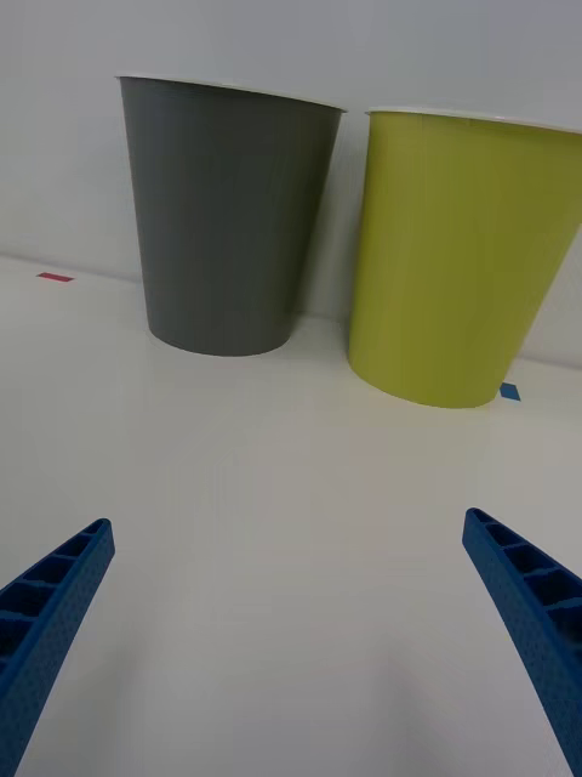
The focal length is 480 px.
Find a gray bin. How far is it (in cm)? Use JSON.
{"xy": [229, 220], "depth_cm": 40.2}
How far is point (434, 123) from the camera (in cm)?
32.7
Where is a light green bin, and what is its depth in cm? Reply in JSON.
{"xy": [461, 261], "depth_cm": 36.5}
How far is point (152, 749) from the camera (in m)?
0.172
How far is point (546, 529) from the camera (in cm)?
30.5
